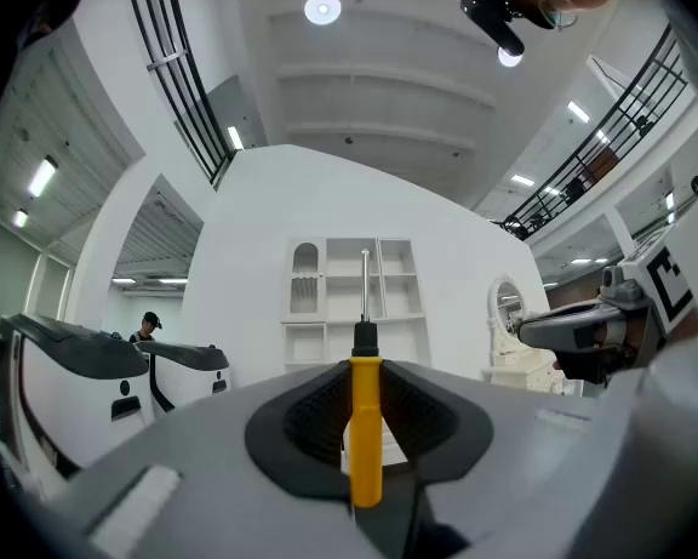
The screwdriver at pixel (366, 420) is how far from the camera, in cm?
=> 9.9 centimeters
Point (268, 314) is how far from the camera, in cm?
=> 139.1 centimeters
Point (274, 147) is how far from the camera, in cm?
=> 212.4 centimeters
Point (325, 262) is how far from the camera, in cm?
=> 128.5 centimeters
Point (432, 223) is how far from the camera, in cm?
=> 175.0 centimeters
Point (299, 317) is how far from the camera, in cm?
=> 115.1 centimeters
